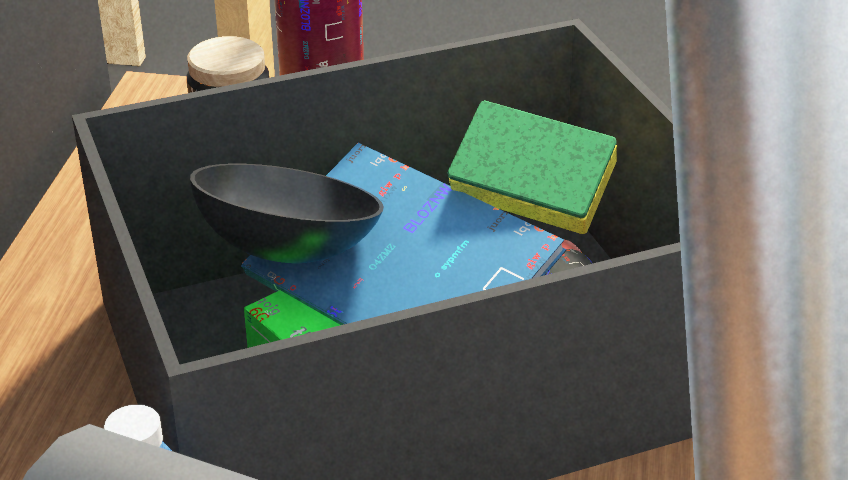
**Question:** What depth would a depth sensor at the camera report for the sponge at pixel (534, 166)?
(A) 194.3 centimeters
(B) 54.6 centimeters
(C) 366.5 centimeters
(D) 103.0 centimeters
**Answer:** (D)

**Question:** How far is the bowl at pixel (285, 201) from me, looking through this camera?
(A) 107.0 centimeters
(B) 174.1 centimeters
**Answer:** (A)

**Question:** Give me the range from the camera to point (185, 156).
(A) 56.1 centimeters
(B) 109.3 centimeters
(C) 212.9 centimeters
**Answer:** (B)

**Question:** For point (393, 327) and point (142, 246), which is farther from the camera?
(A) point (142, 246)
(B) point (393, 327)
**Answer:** (A)

